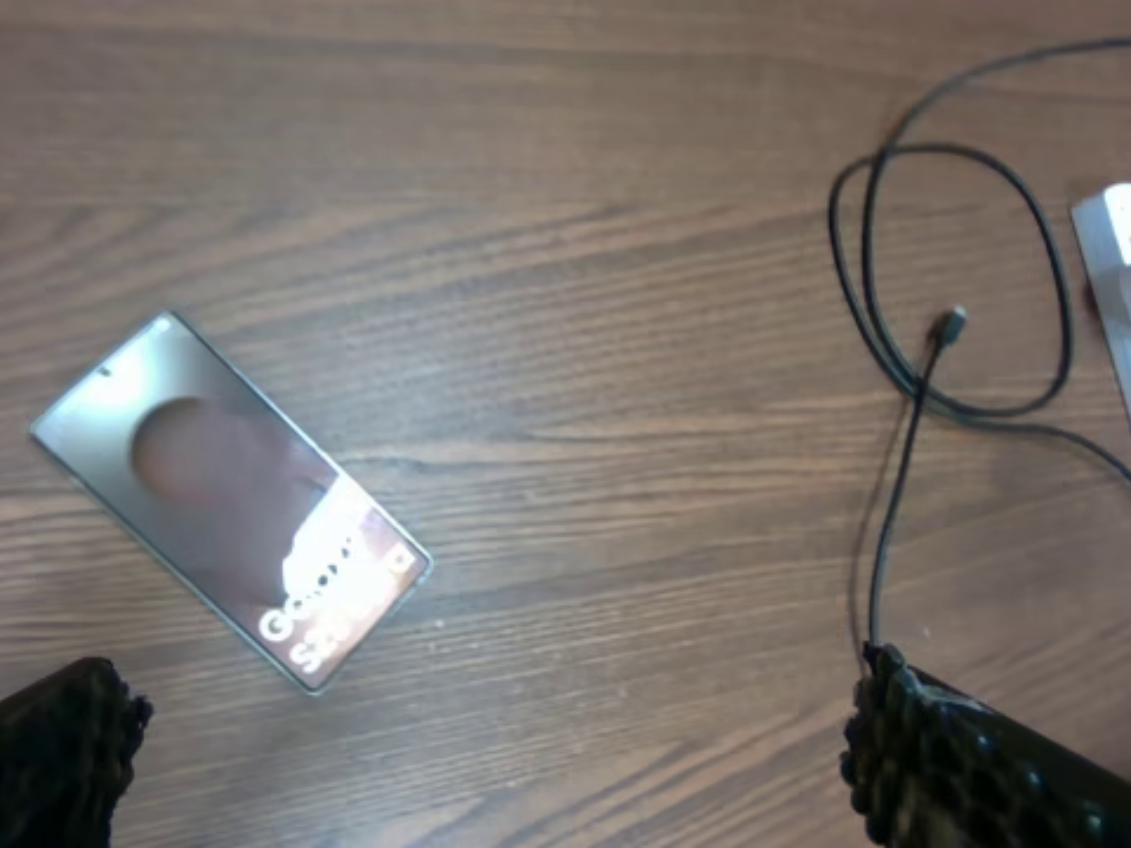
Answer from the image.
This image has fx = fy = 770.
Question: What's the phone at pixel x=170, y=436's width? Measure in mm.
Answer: 79 mm

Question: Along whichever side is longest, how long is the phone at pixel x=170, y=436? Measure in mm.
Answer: 161 mm

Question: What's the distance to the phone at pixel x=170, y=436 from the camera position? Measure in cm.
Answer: 32.5 cm

